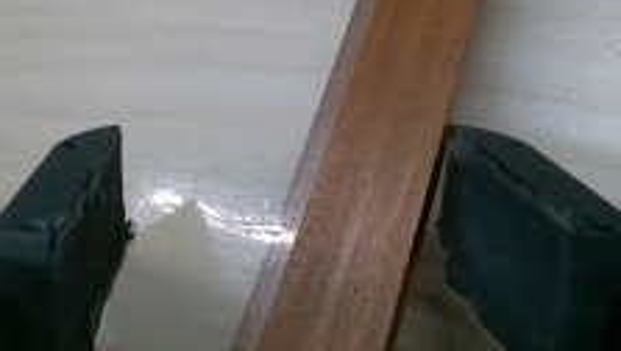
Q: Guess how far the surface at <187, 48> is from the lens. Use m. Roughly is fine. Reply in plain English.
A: The camera sees the surface at <187, 48> at a depth of 0.16 metres.
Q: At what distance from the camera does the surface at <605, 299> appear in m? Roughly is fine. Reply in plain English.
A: The depth at the surface at <605, 299> is 0.07 metres.
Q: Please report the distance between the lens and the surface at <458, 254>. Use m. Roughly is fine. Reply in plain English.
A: The surface at <458, 254> is at a depth of 0.09 metres.
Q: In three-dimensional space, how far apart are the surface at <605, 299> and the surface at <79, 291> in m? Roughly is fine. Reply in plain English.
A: distance from the surface at <605, 299> to the surface at <79, 291> is roughly 0.06 metres
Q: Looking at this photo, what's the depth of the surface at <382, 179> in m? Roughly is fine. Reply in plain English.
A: Relative to the camera, the surface at <382, 179> sits at a depth of 0.09 metres.
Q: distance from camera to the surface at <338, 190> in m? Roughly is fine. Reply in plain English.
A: The distance from the camera to the surface at <338, 190> is 0.09 metres.
